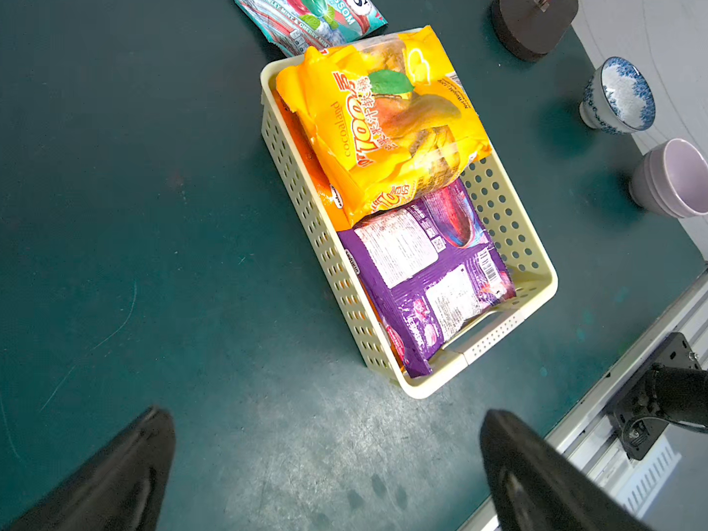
The purple packet, left or right of the fingertips, and how much (inches)? A rough figure will do. Digits only. Use signs: + is right.
Answer:
3
If we only count the gripper's forward direction, how far is the purple packet from the fingertips (inches)? A rough figure will do. Digits only.
Answer:
8
What move in the plane at right angles to the fingers makes the tool tip face the yellow-orange candy bag at pixel <380, 104> head-on (inches)? A rough figure will do. Digits only. Positive means right and down.
Answer:
(2, -2)
How far away along the pointing direction is the yellow-orange candy bag at pixel <380, 104> from the gripper fingertips (inches)? A rough figure will do. Digits only.
Answer:
9
